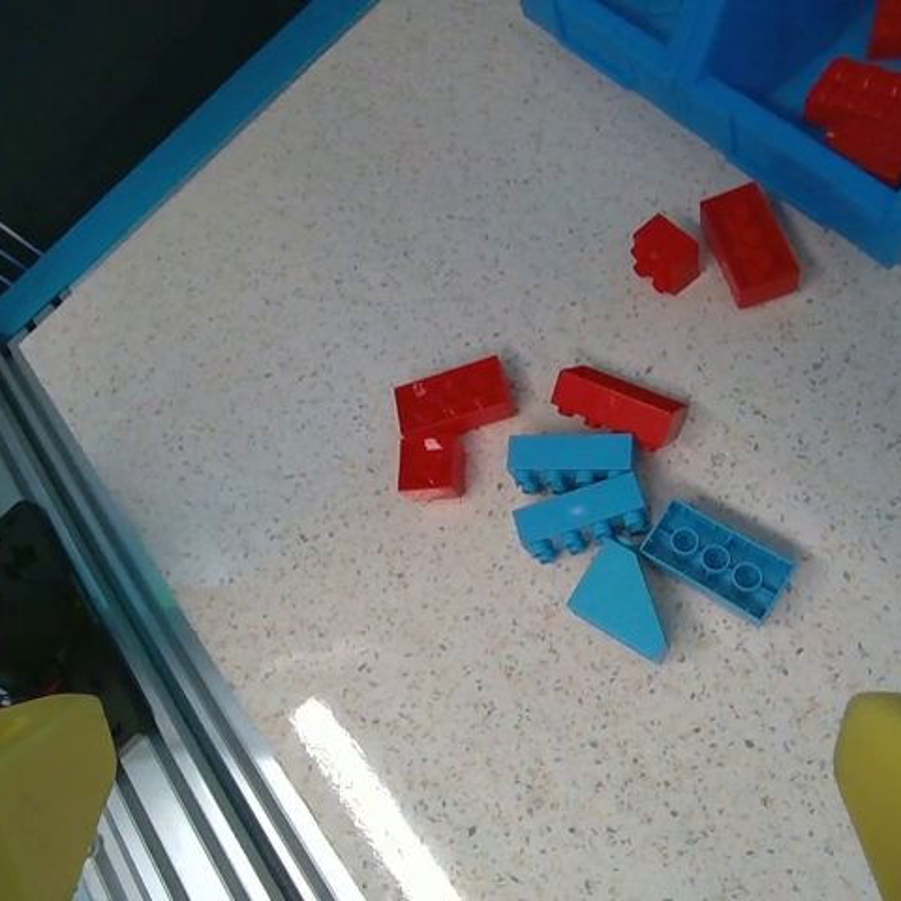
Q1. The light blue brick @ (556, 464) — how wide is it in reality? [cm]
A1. 2.8

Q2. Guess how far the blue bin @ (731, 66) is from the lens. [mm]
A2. 403

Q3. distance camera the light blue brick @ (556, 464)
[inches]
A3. 14.7

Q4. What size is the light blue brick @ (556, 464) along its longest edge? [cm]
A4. 6.3

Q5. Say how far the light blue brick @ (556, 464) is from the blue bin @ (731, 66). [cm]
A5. 24.4

